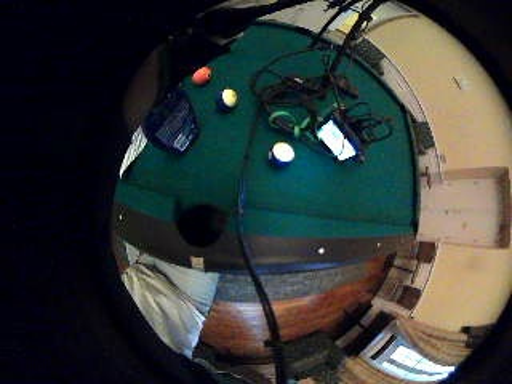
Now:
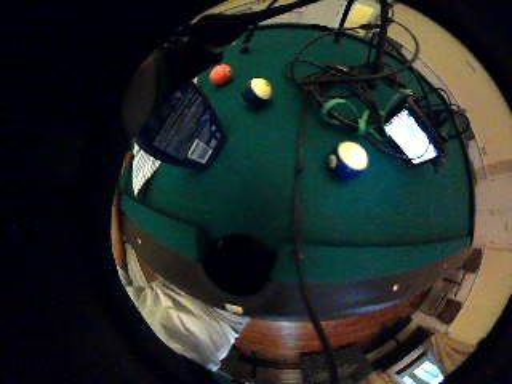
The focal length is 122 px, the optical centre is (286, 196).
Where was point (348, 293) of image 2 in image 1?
[281, 247]
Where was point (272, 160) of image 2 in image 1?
[231, 152]
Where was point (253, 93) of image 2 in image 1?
[223, 103]
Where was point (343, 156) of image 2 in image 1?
[275, 152]
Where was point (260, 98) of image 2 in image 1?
[227, 107]
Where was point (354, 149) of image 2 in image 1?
[284, 148]
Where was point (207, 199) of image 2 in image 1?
[182, 177]
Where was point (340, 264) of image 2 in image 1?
[272, 223]
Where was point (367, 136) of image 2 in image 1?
[300, 138]
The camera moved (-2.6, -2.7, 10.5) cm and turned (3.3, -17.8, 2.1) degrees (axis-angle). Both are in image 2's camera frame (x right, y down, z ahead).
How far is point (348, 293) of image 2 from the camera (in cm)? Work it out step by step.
In image 1: (281, 247)
Lens distortion: too large to triangulate
Depth by eye ≈ 15.0 cm
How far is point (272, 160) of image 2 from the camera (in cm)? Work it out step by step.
In image 1: (231, 152)
Lens distortion: too large to triangulate
Depth by eye ≈ 20.4 cm
